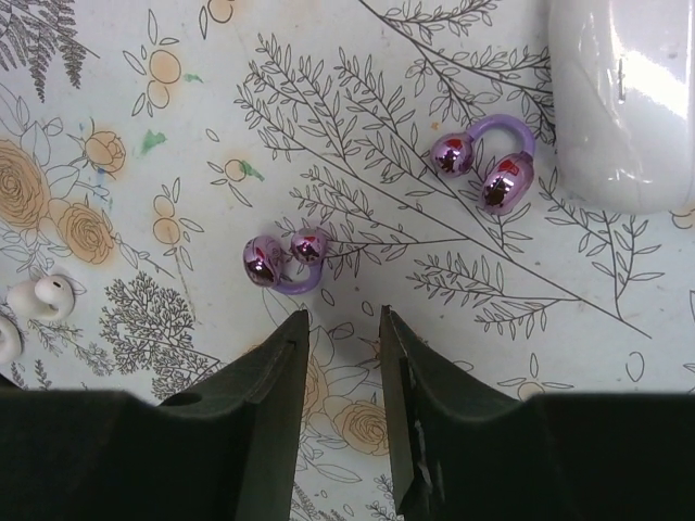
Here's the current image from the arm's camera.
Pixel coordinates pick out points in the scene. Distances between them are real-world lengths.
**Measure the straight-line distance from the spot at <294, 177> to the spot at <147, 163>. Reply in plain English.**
The direct distance between the spot at <294, 177> and the spot at <147, 163> works out to 0.062 m.

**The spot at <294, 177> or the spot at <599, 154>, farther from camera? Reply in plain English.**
Of the spot at <294, 177> and the spot at <599, 154>, the one with the larger depth is the spot at <294, 177>.

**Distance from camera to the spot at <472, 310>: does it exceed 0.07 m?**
yep

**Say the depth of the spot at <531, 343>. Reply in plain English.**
The distance between the lens and the spot at <531, 343> is 0.144 m.

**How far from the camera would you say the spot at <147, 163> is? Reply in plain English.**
From the viewpoint of this photo, the spot at <147, 163> is 0.164 m away.

